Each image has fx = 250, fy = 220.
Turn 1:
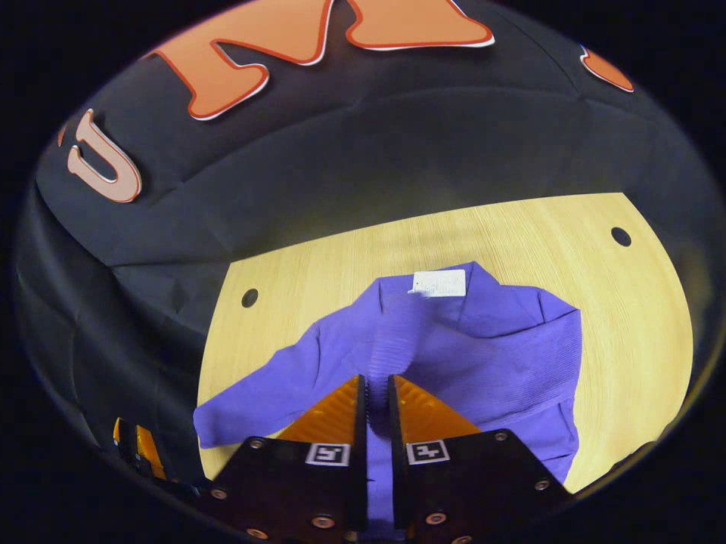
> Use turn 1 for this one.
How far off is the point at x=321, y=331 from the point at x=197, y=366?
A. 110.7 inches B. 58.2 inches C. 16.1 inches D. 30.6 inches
D. 30.6 inches
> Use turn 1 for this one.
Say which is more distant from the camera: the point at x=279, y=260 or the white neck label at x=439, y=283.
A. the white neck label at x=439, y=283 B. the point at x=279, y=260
B. the point at x=279, y=260
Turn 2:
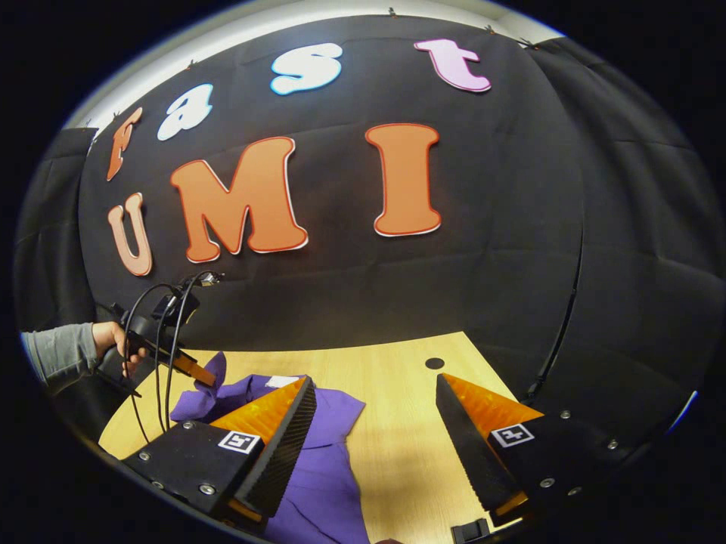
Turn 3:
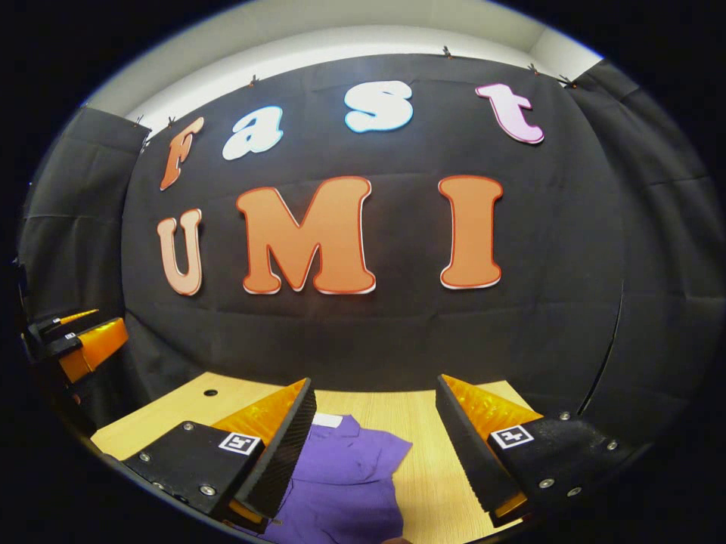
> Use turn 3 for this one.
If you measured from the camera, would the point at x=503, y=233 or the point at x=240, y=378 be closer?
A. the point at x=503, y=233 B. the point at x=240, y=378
A. the point at x=503, y=233
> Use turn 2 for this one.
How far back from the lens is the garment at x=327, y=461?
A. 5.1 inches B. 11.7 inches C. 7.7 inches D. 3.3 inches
B. 11.7 inches
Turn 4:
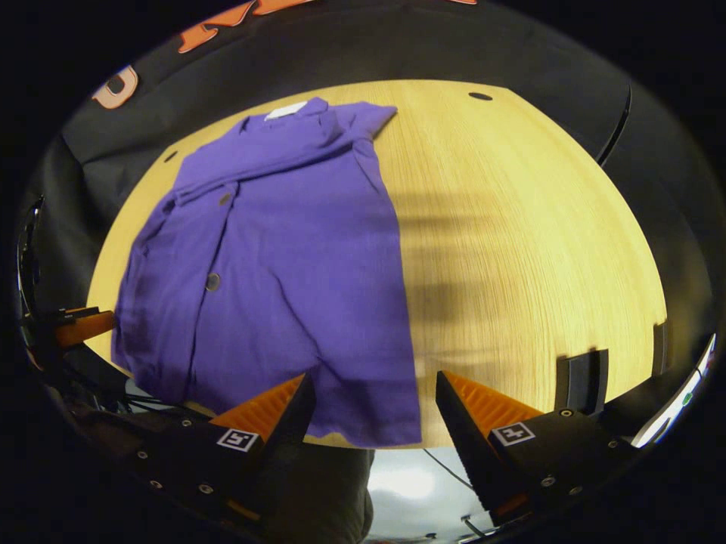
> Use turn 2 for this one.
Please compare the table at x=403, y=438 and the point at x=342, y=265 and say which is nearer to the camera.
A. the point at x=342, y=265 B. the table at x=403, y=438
B. the table at x=403, y=438
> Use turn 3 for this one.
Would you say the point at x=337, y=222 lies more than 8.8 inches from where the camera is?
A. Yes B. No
A. Yes
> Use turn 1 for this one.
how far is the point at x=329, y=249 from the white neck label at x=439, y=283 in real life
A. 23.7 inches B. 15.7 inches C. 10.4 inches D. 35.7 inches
C. 10.4 inches
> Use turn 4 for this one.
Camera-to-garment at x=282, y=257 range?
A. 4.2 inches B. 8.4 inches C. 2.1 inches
B. 8.4 inches
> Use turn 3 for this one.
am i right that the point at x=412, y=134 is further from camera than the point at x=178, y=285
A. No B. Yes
A. No
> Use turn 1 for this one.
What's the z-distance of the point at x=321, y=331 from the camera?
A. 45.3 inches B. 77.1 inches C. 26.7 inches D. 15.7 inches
D. 15.7 inches
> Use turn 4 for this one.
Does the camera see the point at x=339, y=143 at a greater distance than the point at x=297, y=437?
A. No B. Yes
B. Yes
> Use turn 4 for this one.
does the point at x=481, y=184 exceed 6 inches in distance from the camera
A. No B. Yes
B. Yes
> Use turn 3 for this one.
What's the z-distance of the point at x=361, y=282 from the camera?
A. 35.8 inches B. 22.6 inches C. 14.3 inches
B. 22.6 inches
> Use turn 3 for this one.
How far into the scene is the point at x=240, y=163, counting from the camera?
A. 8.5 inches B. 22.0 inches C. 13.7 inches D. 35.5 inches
B. 22.0 inches
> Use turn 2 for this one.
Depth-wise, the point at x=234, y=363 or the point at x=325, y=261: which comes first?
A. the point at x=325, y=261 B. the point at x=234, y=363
A. the point at x=325, y=261
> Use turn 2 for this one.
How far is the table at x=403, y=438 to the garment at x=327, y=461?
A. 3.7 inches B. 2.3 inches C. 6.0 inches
C. 6.0 inches
